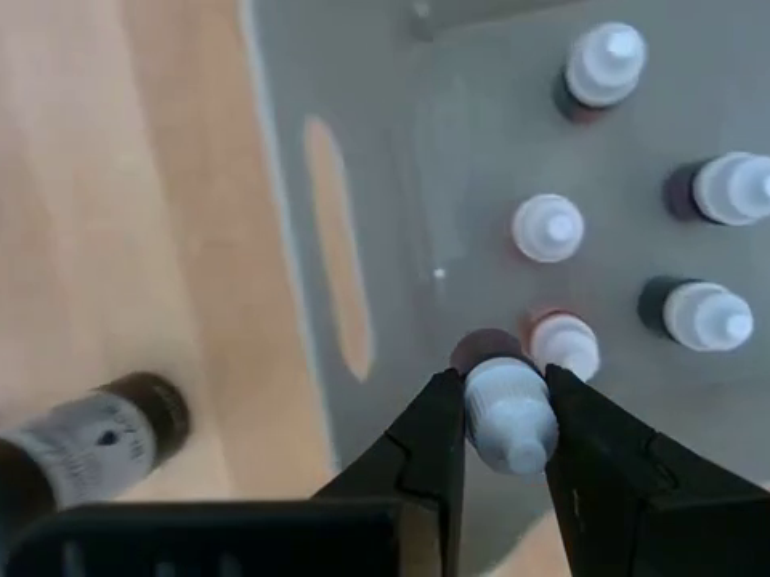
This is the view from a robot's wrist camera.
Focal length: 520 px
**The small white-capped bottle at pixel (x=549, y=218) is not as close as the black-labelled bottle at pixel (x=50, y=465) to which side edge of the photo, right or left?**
Left

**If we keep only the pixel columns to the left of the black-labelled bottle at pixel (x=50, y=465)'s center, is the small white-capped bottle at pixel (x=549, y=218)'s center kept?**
No

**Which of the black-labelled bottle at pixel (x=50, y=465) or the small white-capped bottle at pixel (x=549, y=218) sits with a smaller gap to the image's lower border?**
The black-labelled bottle

